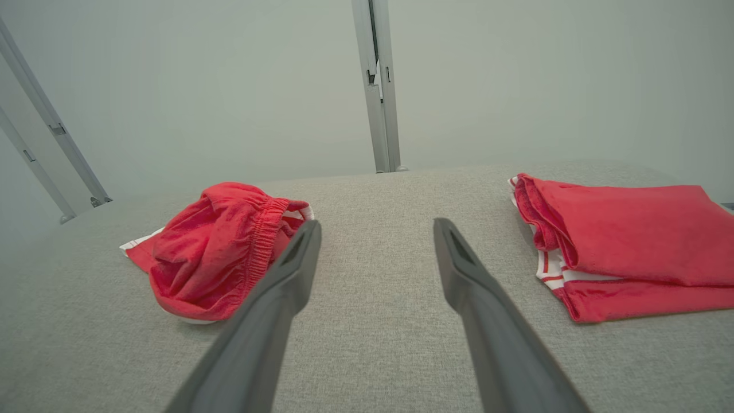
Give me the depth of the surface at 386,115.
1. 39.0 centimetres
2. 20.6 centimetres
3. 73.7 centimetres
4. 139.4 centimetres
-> 3
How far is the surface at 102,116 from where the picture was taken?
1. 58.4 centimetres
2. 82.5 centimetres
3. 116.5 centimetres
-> 2
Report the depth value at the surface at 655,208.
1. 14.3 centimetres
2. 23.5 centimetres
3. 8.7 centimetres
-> 2
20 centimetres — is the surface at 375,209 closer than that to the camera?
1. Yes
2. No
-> 2
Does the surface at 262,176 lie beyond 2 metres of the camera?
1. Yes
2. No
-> 2
